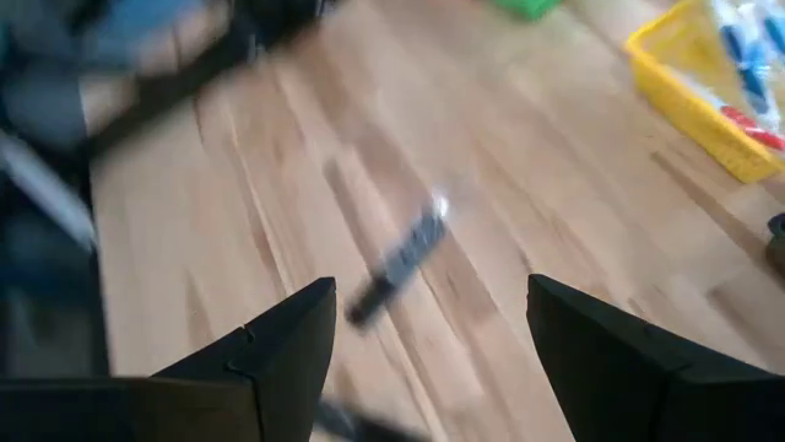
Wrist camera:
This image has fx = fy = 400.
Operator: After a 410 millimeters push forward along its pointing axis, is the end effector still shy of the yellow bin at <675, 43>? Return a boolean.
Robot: false
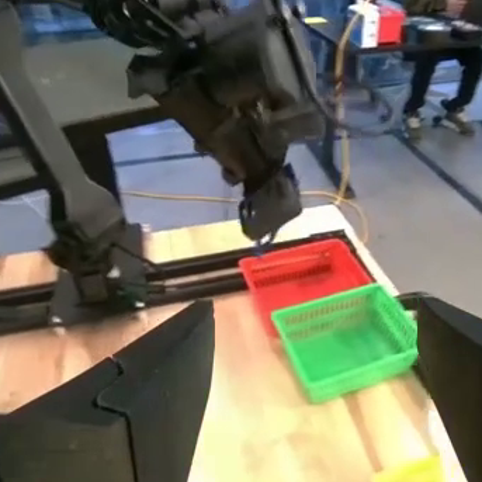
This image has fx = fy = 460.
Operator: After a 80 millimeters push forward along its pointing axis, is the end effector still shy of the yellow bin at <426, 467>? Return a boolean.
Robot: true
